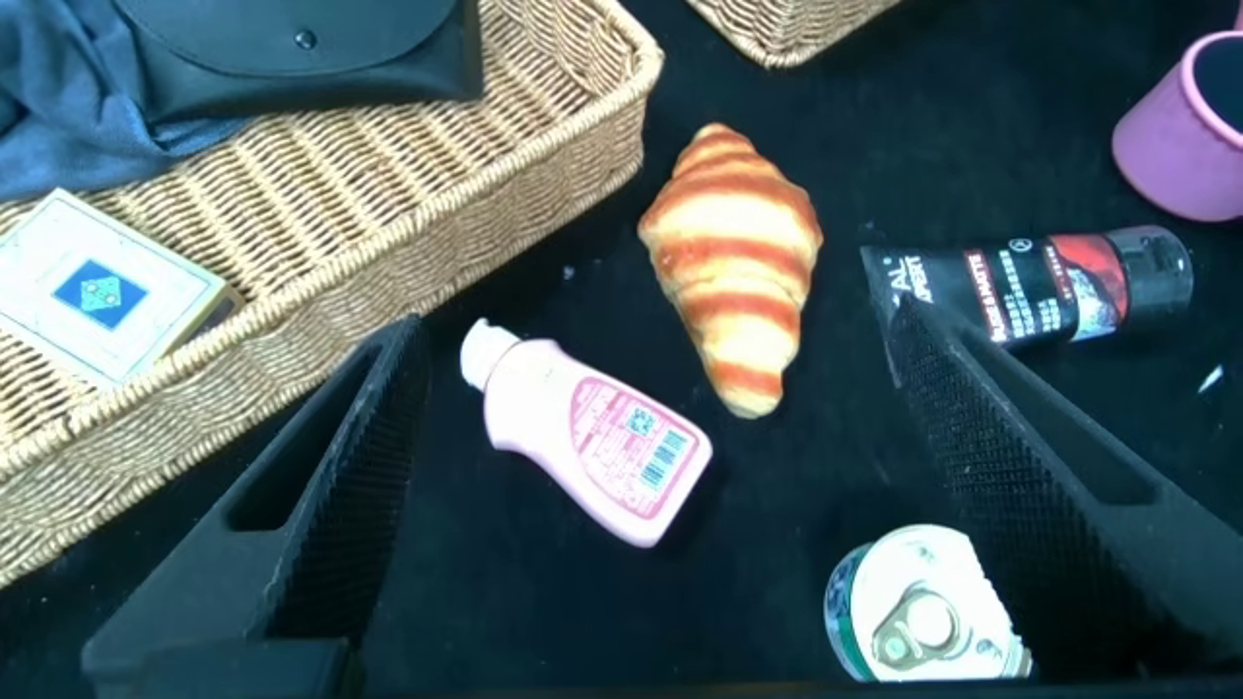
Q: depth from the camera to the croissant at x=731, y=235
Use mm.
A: That's 274 mm.
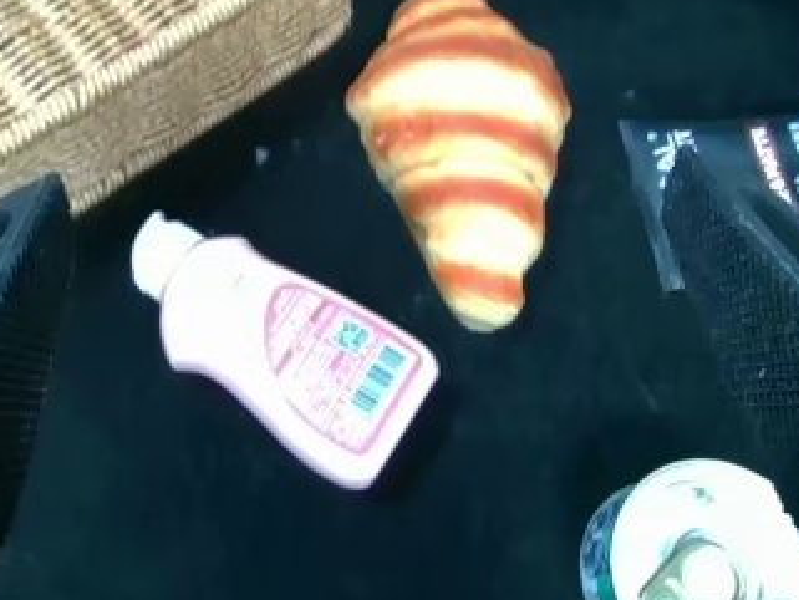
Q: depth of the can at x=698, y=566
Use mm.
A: That's 237 mm.
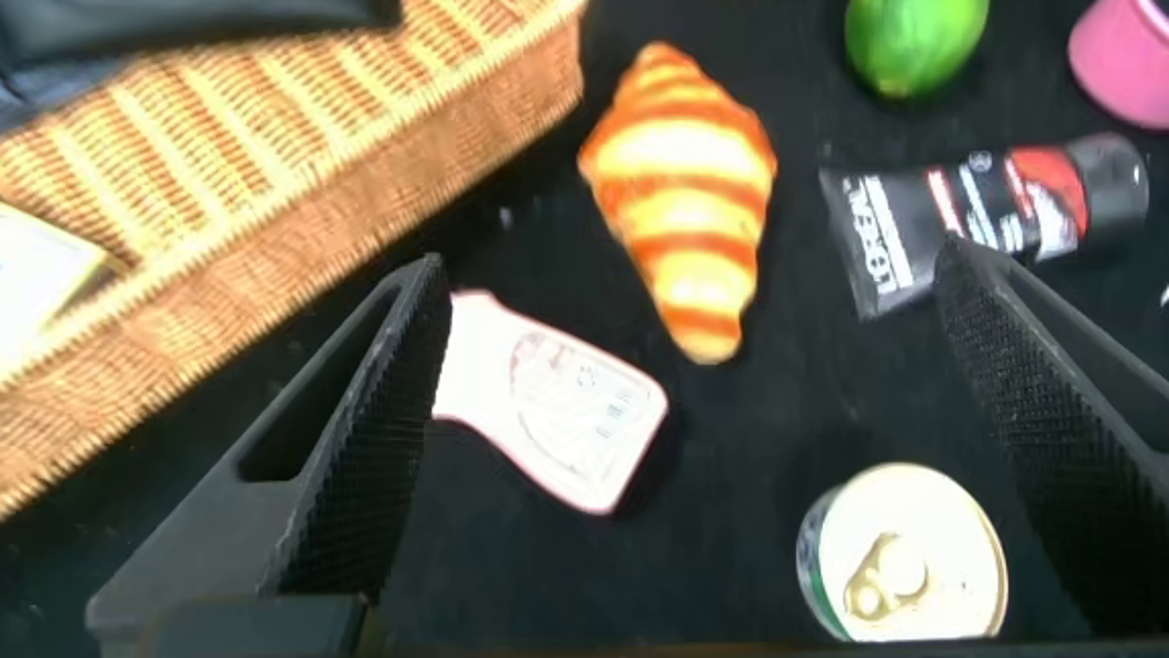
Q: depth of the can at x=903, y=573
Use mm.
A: That's 225 mm.
